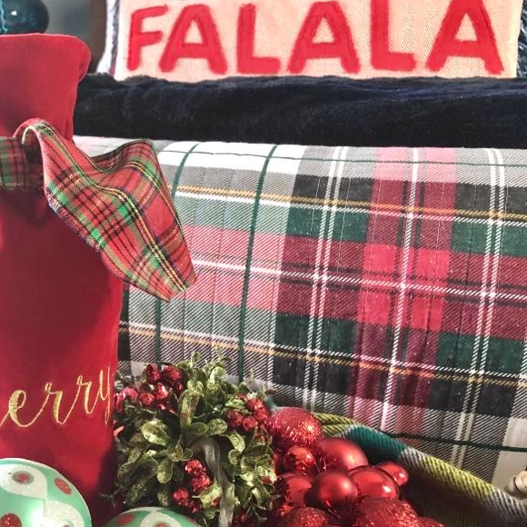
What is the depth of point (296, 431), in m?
0.670
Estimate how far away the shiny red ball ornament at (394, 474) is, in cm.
65.0
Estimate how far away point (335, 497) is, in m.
0.586
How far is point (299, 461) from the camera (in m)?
0.650
